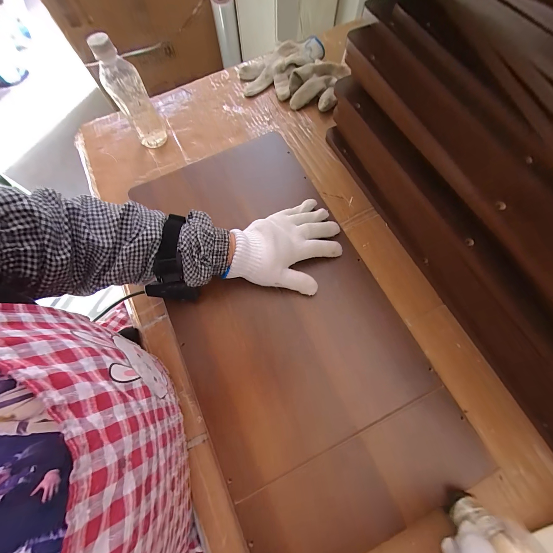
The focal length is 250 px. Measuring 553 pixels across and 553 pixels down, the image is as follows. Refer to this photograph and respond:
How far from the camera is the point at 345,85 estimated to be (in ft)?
1.219

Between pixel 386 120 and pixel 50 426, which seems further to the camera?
pixel 386 120

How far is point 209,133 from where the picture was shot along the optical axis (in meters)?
0.506

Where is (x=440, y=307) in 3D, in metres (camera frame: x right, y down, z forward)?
(0.242, 0.045, 0.375)

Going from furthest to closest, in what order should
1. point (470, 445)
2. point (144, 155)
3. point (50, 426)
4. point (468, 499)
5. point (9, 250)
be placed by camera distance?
1. point (144, 155)
2. point (470, 445)
3. point (468, 499)
4. point (9, 250)
5. point (50, 426)

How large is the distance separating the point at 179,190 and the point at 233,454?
1.446 ft

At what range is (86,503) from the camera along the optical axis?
127 mm

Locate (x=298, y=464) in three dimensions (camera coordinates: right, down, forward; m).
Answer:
(0.026, 0.226, 0.306)

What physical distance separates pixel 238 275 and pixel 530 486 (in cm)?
43.3

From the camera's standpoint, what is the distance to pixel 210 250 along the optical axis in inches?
12.69

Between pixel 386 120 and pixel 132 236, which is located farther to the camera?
pixel 386 120

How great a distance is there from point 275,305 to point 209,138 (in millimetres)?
377

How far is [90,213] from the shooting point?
0.276 metres

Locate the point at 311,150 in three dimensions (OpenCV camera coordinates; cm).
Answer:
(6.8, -24.2, 48.8)

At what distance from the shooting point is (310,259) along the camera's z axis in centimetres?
37.5

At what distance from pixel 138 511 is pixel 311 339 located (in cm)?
25.0

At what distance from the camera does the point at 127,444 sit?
0.535 feet

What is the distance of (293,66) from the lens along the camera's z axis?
1.656 ft

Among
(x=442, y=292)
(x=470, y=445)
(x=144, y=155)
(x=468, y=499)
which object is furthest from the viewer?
(x=144, y=155)

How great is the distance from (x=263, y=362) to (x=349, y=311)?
5.57 inches

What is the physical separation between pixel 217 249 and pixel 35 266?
17.6 cm

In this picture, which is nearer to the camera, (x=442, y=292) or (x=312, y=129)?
(x=442, y=292)

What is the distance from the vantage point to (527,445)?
314 millimetres
